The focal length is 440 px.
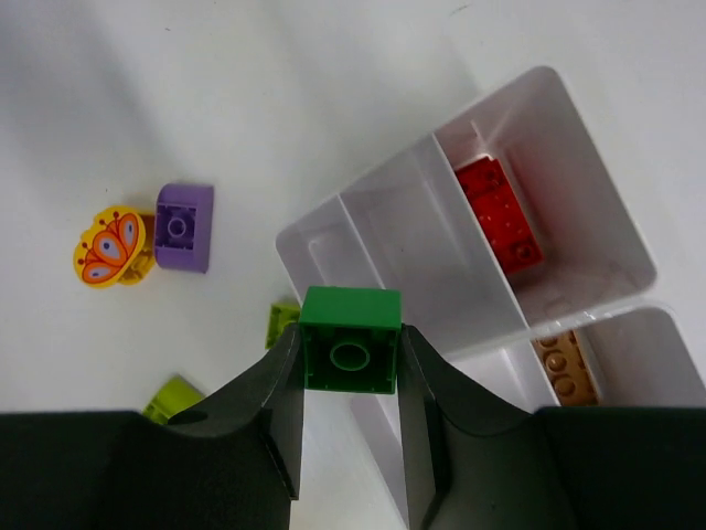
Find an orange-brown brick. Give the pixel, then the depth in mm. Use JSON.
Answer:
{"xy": [565, 367], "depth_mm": 264}

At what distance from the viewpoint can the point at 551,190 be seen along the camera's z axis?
217 millimetres

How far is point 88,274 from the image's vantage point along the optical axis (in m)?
0.297

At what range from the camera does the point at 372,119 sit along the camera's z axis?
0.976ft

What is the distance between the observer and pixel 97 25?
12.58 inches

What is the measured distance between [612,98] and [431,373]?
0.267m

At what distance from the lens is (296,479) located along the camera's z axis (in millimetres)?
110

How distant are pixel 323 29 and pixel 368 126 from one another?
0.075m

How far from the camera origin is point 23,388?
0.342 m

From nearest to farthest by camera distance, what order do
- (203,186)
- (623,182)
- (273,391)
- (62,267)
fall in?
(273,391) → (623,182) → (203,186) → (62,267)

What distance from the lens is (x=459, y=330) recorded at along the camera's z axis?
0.226 metres

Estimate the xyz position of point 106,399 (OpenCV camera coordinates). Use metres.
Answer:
(-0.198, 0.100, 0.334)

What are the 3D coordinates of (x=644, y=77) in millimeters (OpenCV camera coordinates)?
(181, -123, 274)

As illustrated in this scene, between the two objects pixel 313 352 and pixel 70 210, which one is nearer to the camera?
pixel 313 352

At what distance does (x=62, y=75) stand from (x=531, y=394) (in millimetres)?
411

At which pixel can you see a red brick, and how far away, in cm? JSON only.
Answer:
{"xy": [499, 212], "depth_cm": 24.6}

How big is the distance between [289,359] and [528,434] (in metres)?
0.075

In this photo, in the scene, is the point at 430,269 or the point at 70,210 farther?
the point at 70,210

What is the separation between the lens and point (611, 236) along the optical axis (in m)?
0.173
